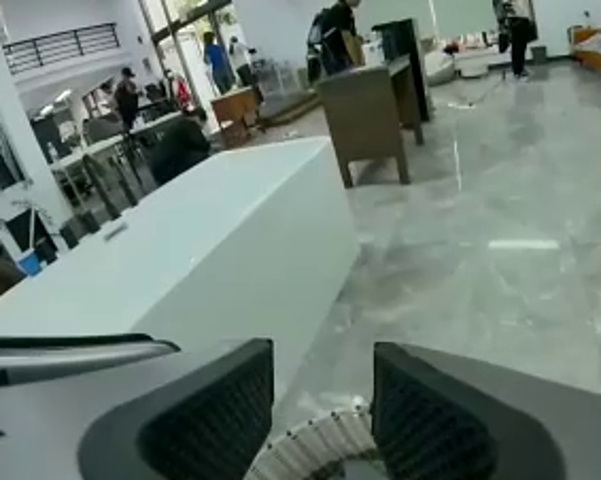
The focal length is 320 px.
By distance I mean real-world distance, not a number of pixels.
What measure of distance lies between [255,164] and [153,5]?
5.55m

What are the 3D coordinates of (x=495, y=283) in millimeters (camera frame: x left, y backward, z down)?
(-697, -1054, 176)

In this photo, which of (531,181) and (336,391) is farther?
(531,181)

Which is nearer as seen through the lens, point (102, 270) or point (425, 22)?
point (102, 270)

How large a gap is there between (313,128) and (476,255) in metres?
3.35

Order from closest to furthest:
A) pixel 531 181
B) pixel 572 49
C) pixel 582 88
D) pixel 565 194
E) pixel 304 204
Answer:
pixel 304 204
pixel 565 194
pixel 531 181
pixel 582 88
pixel 572 49

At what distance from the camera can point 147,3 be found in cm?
452.3

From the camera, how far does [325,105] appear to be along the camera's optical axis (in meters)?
1.85

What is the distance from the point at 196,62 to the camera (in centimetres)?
475.7

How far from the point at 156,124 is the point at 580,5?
6.14 metres

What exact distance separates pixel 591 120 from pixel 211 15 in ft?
18.34

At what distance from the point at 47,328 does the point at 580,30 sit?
587.2 cm

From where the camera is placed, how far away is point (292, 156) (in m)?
1.21

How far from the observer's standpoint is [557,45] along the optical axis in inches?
138.95

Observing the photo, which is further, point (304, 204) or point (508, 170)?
point (508, 170)

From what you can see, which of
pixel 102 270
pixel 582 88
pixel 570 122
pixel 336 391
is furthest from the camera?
pixel 582 88

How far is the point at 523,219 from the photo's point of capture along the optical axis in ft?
4.17

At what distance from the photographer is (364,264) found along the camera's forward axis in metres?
1.41

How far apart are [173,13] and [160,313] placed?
6007 millimetres

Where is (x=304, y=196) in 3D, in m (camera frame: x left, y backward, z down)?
(-0.014, -1.085, -0.147)

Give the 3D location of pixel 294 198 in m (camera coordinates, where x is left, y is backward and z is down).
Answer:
(0.021, -1.029, -0.132)

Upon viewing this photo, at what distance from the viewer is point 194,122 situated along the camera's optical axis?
282.6 cm

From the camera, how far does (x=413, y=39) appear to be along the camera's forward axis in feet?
8.06
